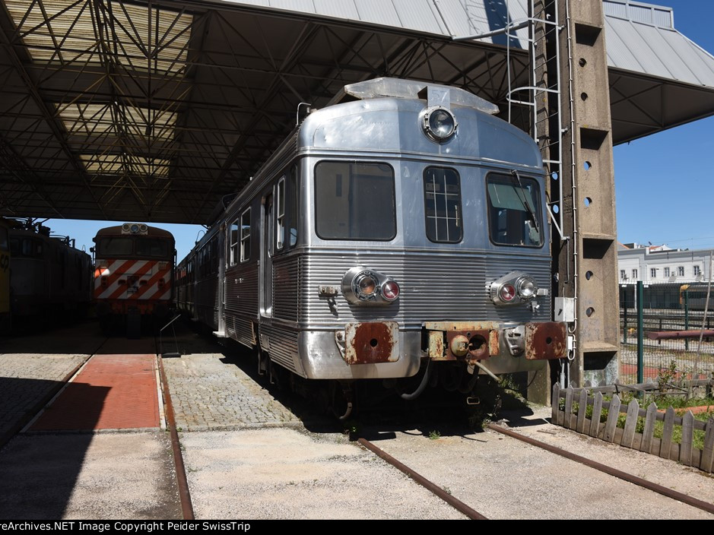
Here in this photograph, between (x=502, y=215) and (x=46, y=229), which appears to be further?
(x=46, y=229)

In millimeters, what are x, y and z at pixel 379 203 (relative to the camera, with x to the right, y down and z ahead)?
(218, -637, 5930)

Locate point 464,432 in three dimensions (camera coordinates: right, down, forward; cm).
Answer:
(116, 178, 647)

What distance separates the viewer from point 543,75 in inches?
325

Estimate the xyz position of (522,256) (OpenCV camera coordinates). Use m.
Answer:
(1.77, -0.12, 6.46)

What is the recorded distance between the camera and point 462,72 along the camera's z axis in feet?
52.9

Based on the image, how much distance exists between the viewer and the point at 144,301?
16.5 meters

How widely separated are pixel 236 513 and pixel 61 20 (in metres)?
13.7

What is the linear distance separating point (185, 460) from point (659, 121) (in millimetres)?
17170

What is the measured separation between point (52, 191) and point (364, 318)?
28131 millimetres

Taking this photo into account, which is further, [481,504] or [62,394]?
[62,394]

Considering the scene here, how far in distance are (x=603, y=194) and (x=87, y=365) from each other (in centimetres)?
912

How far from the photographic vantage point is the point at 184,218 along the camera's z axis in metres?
34.3

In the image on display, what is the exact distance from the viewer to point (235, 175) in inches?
1050

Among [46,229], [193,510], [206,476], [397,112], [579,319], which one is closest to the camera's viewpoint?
[193,510]

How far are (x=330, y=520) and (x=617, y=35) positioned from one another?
13.3 m

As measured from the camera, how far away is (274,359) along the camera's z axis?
6.81 m

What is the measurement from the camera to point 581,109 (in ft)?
26.2

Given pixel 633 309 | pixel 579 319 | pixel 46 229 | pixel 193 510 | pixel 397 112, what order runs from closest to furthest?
pixel 193 510 → pixel 397 112 → pixel 579 319 → pixel 46 229 → pixel 633 309

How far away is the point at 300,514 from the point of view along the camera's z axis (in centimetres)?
398

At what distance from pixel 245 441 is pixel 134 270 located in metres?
11.7

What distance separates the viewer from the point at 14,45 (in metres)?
13.8

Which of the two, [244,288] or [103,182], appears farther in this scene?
[103,182]
